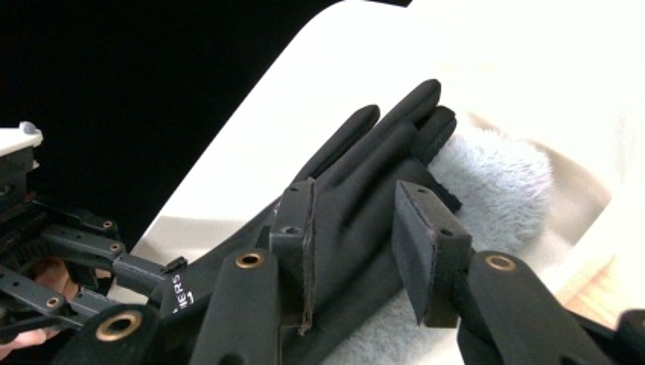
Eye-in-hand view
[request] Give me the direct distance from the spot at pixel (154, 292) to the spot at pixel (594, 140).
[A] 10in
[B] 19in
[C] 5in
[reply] A
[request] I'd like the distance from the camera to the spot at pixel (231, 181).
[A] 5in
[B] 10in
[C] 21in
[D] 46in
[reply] B
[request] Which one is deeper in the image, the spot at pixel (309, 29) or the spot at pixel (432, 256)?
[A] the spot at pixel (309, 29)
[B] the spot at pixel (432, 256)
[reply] A
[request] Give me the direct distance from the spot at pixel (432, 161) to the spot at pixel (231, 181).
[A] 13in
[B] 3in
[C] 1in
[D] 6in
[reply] D
